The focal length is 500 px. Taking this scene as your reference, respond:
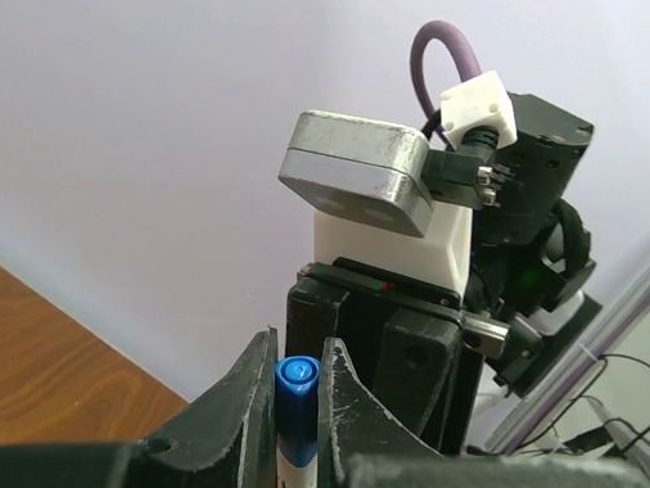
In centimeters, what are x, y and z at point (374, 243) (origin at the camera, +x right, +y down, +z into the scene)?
(1.8, 0.0, 17.8)

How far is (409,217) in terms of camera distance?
0.146 m

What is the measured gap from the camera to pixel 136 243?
2.524 ft

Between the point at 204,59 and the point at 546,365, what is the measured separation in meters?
0.602

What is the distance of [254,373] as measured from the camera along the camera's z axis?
11.1 cm

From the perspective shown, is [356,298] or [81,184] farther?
[81,184]

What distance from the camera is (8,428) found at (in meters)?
0.482

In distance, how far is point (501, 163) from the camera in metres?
0.207

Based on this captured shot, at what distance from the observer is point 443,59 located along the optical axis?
0.700 metres

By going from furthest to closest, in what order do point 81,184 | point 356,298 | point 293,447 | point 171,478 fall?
point 81,184 → point 356,298 → point 293,447 → point 171,478

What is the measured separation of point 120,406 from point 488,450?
0.547 meters

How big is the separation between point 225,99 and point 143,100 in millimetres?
122

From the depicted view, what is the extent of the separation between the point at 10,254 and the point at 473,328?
32.16 inches

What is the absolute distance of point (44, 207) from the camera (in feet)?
2.524

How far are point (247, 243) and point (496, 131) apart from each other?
0.637 meters

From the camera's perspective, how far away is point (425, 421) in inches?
6.39

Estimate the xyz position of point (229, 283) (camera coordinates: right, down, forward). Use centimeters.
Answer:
(-14.7, 6.1, 77.1)

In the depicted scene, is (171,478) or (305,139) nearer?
(171,478)

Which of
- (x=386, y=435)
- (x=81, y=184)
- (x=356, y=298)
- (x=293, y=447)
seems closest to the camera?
(x=386, y=435)

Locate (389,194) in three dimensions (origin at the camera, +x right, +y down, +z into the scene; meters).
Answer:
(0.018, -0.013, 0.137)

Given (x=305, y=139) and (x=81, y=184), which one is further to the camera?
(x=81, y=184)

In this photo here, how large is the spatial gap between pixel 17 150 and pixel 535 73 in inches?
30.20

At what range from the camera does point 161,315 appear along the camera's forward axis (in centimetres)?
78.2
